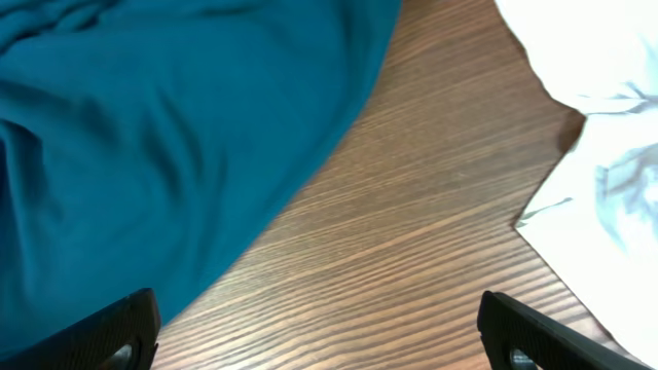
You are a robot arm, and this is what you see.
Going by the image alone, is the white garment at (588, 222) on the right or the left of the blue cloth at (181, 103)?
right
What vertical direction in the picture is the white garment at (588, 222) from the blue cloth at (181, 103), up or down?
down
